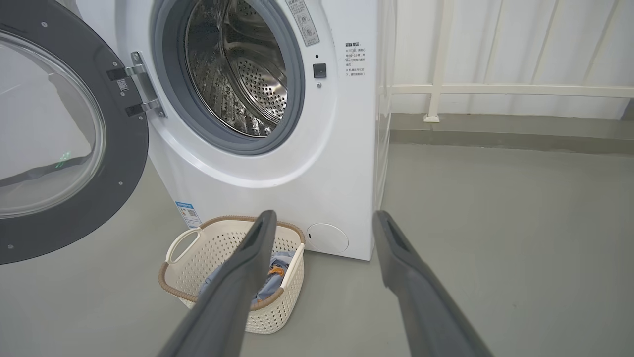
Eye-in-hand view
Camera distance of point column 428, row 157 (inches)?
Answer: 39.8 in
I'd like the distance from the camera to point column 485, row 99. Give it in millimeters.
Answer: 1095 mm
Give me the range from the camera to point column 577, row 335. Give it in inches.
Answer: 15.9 in
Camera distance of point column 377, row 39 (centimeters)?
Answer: 32.8 cm
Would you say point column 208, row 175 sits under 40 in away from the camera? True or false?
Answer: true
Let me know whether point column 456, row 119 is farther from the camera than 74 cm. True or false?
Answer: true
